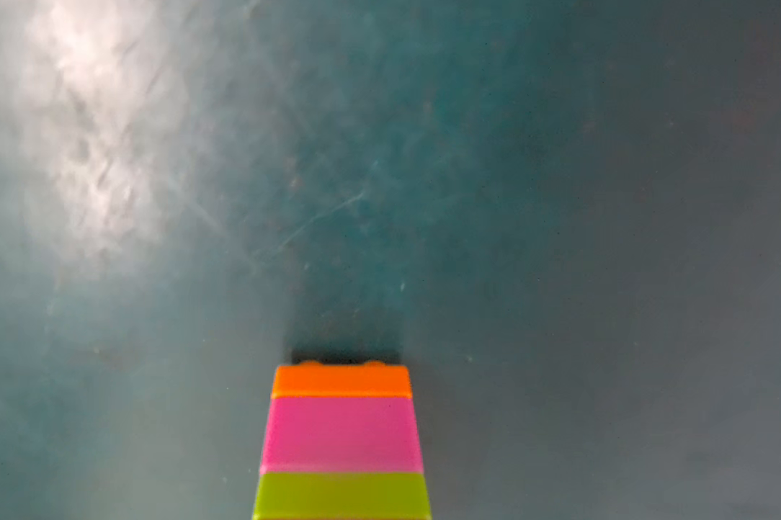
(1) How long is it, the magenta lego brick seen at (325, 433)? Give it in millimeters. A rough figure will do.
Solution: approx. 31 mm
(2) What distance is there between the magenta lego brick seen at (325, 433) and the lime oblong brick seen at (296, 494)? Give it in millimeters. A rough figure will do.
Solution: approx. 14 mm
